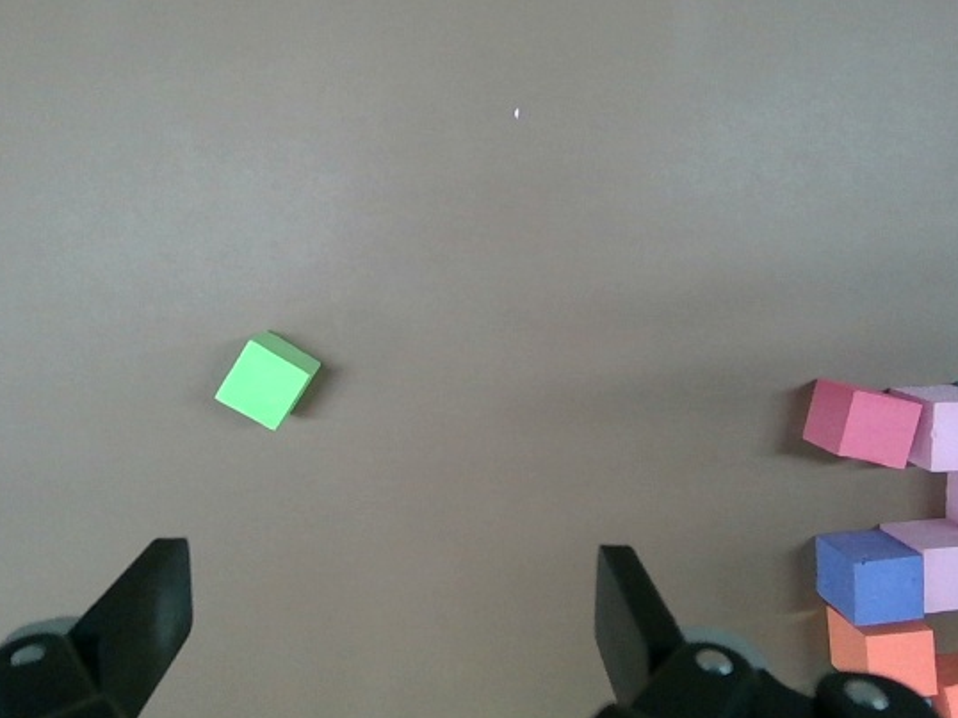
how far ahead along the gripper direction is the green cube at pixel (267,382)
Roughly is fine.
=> 17 in
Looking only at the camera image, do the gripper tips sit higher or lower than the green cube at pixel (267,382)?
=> lower
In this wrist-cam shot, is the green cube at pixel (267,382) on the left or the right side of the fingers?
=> left
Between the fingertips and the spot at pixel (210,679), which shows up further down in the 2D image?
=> the spot at pixel (210,679)
